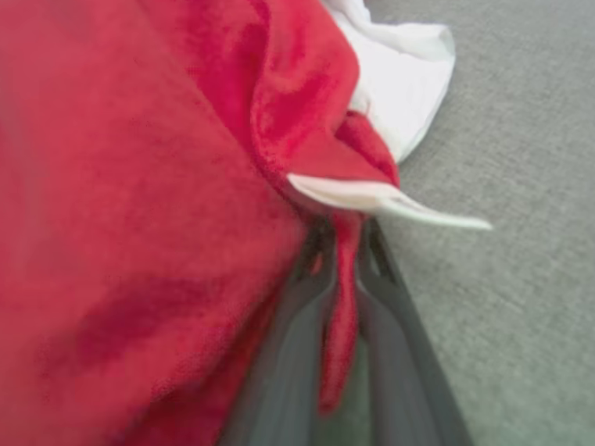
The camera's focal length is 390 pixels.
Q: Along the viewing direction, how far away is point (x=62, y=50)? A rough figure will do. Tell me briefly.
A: From the lens, point (x=62, y=50) is about 0.09 metres away.
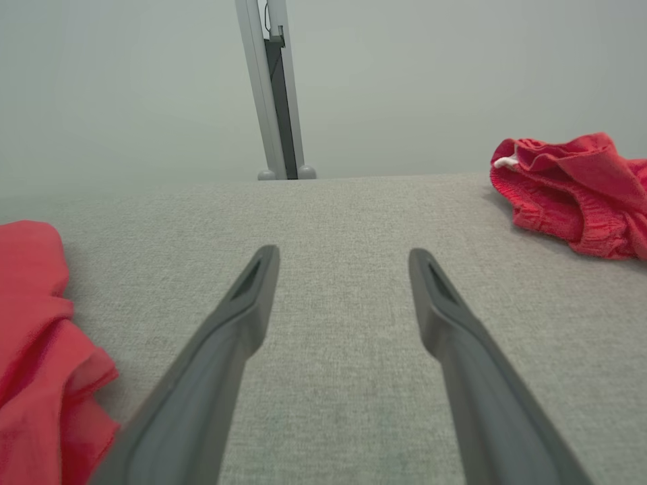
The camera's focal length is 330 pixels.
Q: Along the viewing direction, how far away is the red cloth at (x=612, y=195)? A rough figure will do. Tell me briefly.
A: From the lens, the red cloth at (x=612, y=195) is about 0.19 metres away.
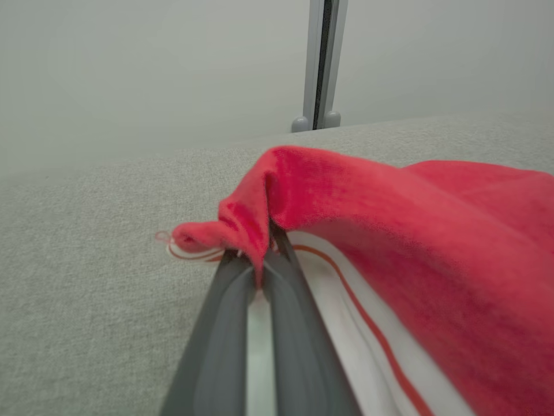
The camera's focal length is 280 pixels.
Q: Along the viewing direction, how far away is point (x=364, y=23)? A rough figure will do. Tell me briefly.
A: From the lens, point (x=364, y=23) is about 0.56 metres away.
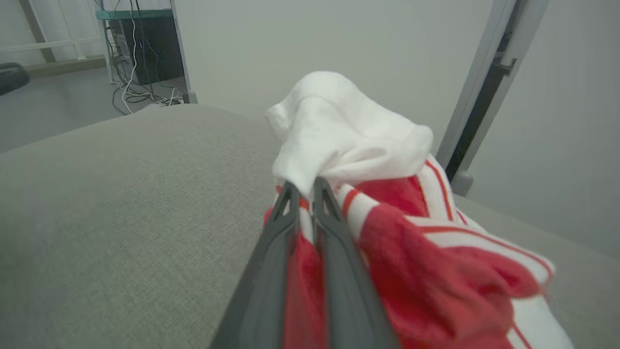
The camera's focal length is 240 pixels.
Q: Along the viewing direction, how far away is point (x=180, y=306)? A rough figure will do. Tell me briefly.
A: From the lens, point (x=180, y=306) is about 0.16 metres away.
